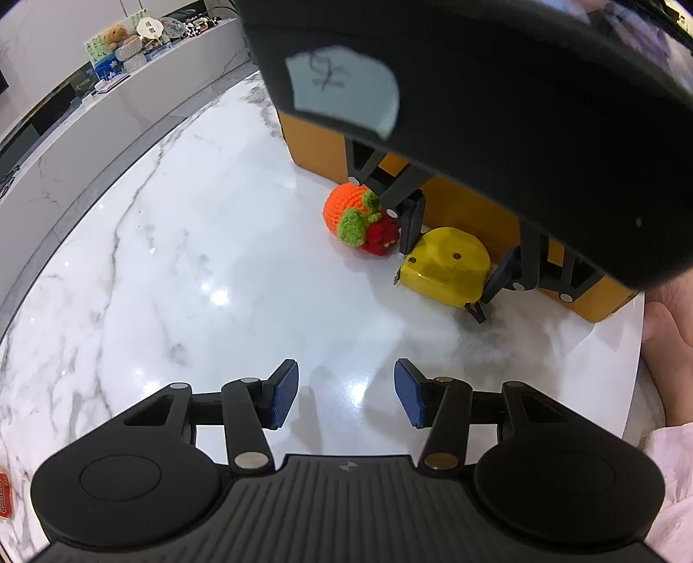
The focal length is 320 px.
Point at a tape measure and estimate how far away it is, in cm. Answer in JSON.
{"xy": [446, 264], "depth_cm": 18.3}
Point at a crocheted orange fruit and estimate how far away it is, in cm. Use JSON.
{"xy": [355, 216], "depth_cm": 18.9}
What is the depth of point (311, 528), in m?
0.041
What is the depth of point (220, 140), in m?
0.343
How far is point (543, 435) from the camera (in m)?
0.060
